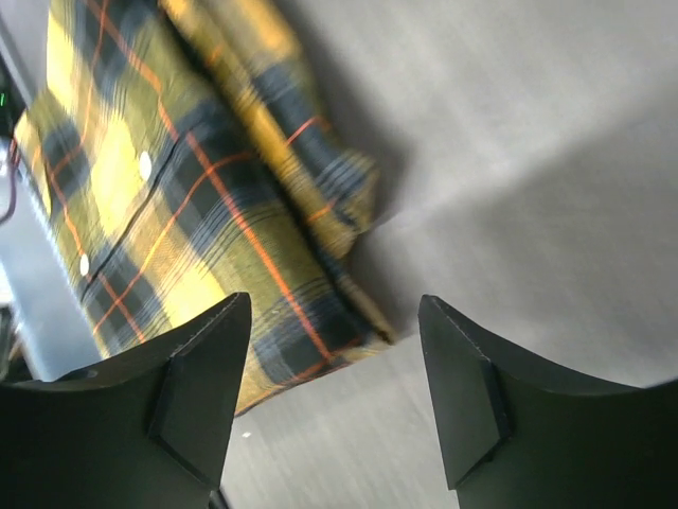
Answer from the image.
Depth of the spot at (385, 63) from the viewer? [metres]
0.184
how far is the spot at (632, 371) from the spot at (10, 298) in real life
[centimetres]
98.4
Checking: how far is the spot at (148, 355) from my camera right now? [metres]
0.088
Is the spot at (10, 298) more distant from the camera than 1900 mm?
No.
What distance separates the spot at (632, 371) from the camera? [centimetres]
15.3
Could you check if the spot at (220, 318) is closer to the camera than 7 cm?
No.
